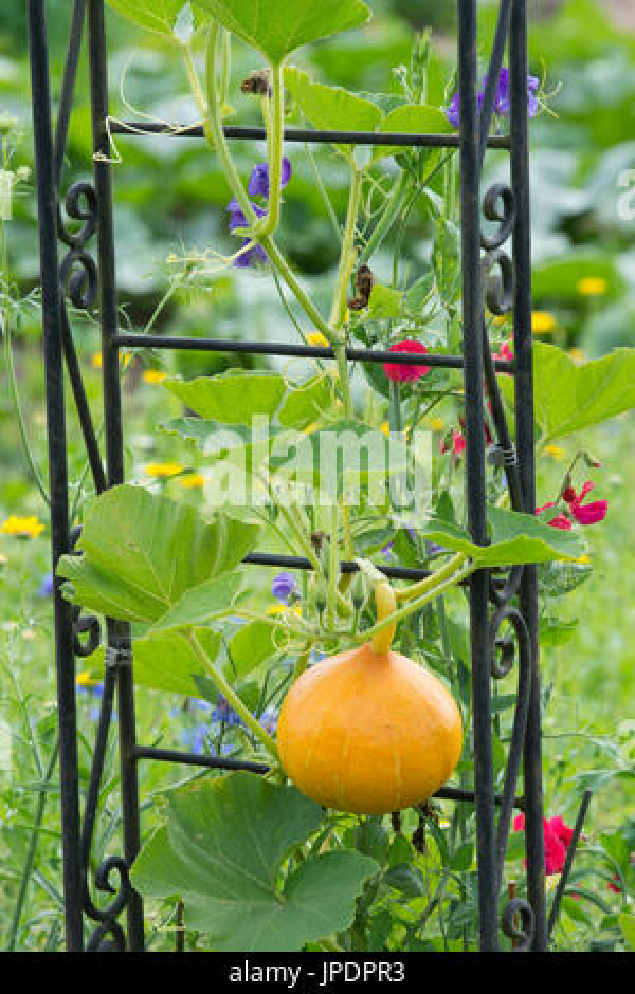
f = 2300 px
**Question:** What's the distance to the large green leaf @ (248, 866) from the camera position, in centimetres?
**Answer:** 178.3cm

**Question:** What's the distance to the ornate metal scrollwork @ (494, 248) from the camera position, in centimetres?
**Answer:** 176.7cm

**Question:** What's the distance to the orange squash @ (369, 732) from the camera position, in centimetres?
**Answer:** 170.5cm

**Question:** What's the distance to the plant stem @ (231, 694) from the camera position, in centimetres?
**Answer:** 179.9cm

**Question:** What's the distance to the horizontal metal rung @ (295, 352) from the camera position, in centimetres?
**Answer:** 180.8cm

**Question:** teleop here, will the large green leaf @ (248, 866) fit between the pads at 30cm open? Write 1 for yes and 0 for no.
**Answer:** 1

